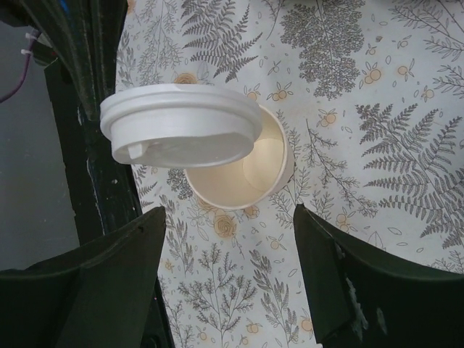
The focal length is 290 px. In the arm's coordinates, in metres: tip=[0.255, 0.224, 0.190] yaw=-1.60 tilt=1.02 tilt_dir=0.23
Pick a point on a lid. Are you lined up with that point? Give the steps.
Lid: at (164, 126)
Where the gripper would land if lowered vertically: (293, 208)
Offset right in the image ≈ -0.013 m
Offset up in the image ≈ 0.038 m
Image right, in the arm's axes = (cos(yaw), sin(yaw)) = (cos(-1.60), sin(-1.60)) = (-0.029, -1.000)
Image up, in the arm's axes = (-sin(yaw), cos(yaw)) = (1.000, -0.029)
Move = offset right × image right + offset up × image up = -0.013 × (-0.029, -1.000) + 0.038 × (1.000, -0.029) = (0.038, 0.012) m
Goal = tip + move = (0.255, 0.224) + (0.038, 0.012) = (0.293, 0.236) m
Length of the move = √(0.038² + 0.012²) = 0.040 m
Lined up (within 0.02 m)? 0.040 ≥ 0.02, so no
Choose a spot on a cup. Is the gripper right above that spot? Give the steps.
Cup: at (259, 177)
Where the gripper would land if lowered vertically: (293, 208)
Offset right in the image ≈ -0.038 m
Offset up in the image ≈ 0.035 m
Image right, in the arm's axes = (cos(yaw), sin(yaw)) = (cos(-1.60), sin(-1.60)) = (-0.029, -1.000)
Image up, in the arm's axes = (-sin(yaw), cos(yaw)) = (1.000, -0.029)
Move = offset right × image right + offset up × image up = -0.038 × (-0.029, -1.000) + 0.035 × (1.000, -0.029) = (0.036, 0.037) m
Goal = tip + move = (0.255, 0.224) + (0.036, 0.037) = (0.291, 0.261) m
Length of the move = √(0.036² + 0.037²) = 0.052 m
Lined up (within 0.02 m)? 0.052 ≥ 0.02, so no
